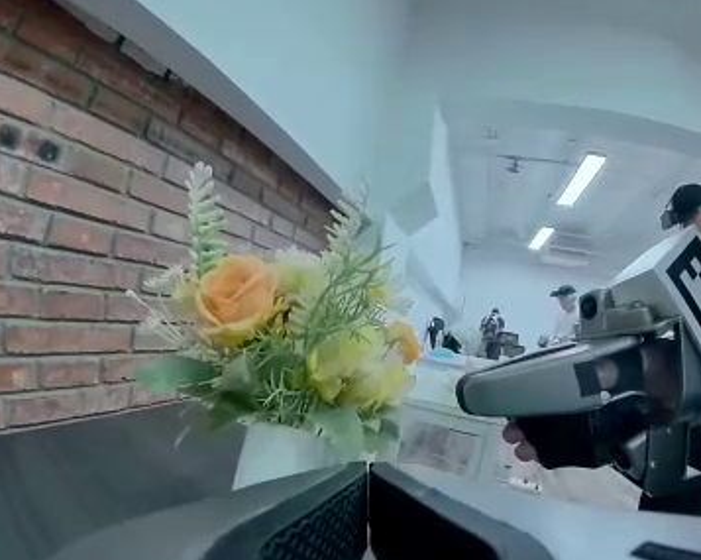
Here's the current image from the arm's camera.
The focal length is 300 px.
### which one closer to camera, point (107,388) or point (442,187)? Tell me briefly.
Between point (107,388) and point (442,187), the lens is nearest to point (107,388).

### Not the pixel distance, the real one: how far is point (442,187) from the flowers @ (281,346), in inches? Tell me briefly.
The actual distance between point (442,187) and the flowers @ (281,346) is close to 63.2 in.

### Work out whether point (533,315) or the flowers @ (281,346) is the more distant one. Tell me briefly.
Of point (533,315) and the flowers @ (281,346), the one farther from the camera is point (533,315).

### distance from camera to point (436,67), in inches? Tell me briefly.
Looking through the camera, point (436,67) is about 54.4 in away.

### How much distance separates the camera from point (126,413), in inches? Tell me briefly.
Measured from the camera, point (126,413) is 18.9 in away.

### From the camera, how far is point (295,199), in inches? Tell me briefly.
The z-distance from the camera to point (295,199) is 39.1 in.

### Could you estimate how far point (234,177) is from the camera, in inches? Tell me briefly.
The camera is separated from point (234,177) by 29.2 in.

